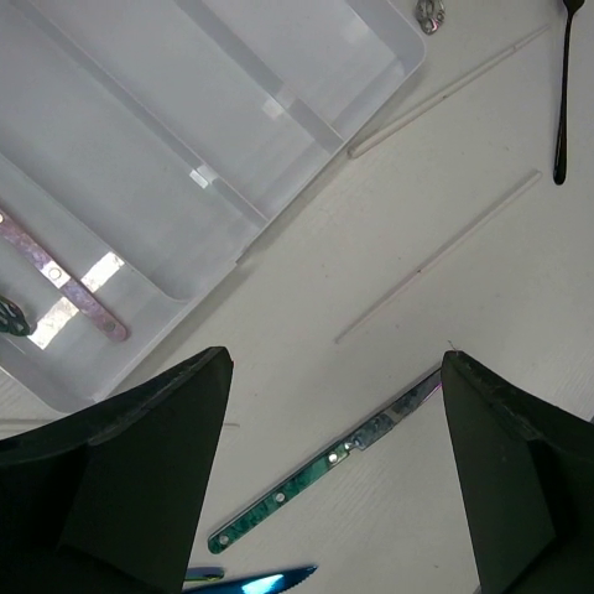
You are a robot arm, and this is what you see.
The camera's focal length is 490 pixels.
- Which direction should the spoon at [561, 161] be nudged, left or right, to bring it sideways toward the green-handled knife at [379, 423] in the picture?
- left
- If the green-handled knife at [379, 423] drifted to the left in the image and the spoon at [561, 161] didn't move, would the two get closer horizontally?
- no
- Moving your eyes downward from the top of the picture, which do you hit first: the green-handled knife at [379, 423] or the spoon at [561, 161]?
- the spoon
